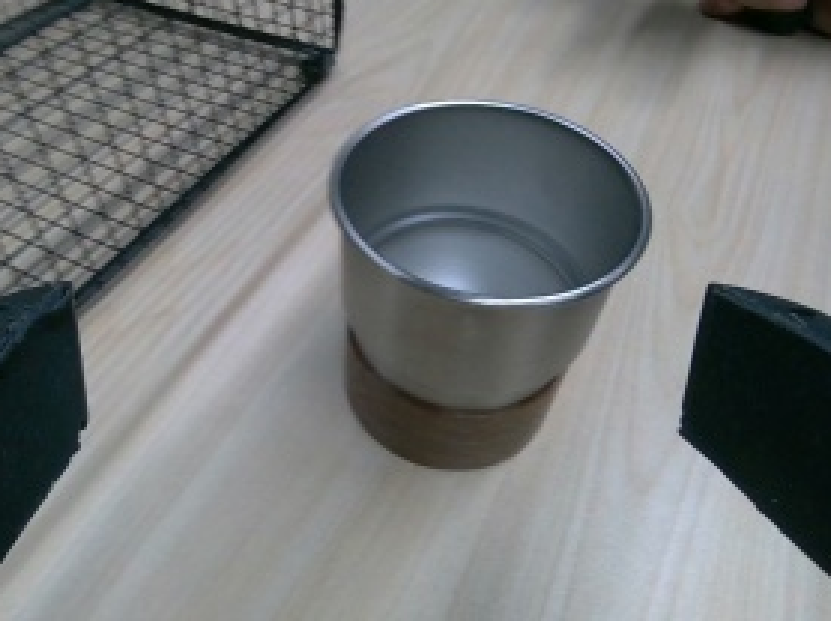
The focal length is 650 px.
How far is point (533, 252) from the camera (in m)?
0.201
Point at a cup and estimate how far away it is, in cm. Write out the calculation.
Position in the image: (491, 207)
Edge pixels: (362, 418), (542, 115)
Apparent size = sqrt((542 - 362)**2 + (418 - 115)**2) = 352 px
Physical size ~ 10.6 cm
Depth = focal length * physical size / apparent size = 650 * 10.6 / 352 = 19.6 cm
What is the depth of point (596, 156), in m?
0.178
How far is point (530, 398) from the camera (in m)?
0.176
